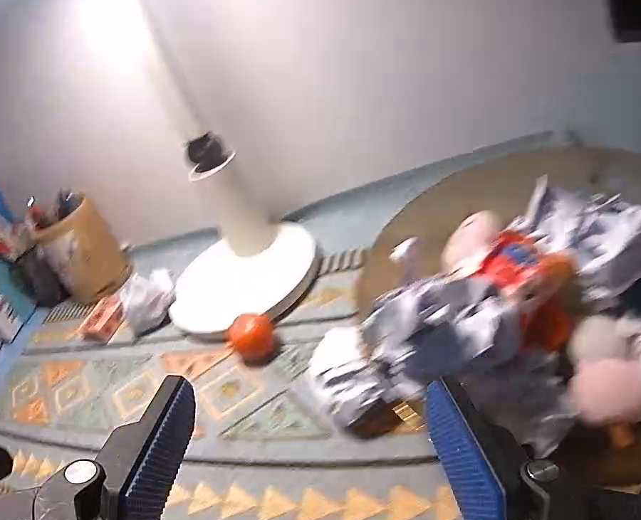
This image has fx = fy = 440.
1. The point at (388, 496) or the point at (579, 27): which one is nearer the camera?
The point at (388, 496).
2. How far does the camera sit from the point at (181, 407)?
About 10.3cm.
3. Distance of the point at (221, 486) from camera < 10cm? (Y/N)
N.
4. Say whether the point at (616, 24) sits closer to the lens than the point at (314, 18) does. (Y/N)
Y.
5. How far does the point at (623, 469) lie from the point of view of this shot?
About 17.5cm.
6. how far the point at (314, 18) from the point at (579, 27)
About 27.1cm.
